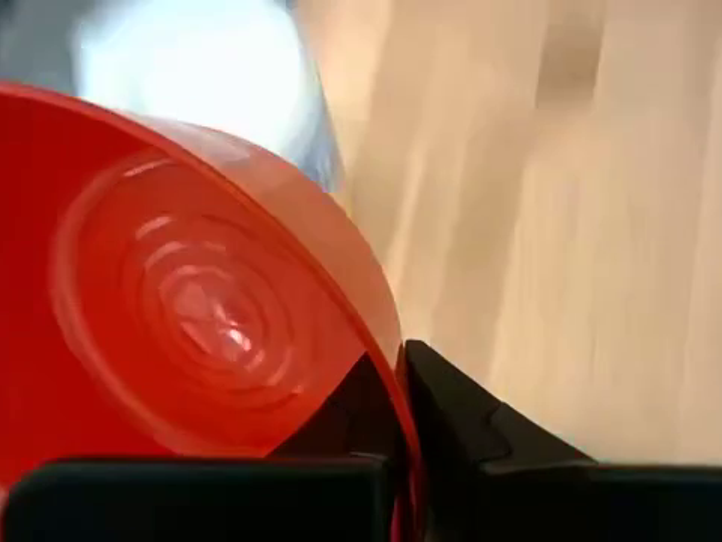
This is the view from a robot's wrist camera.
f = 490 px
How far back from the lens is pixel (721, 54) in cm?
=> 41.2 cm.
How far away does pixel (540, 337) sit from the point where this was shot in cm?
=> 38.1 cm.
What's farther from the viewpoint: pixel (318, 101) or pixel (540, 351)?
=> Pixel (540, 351).
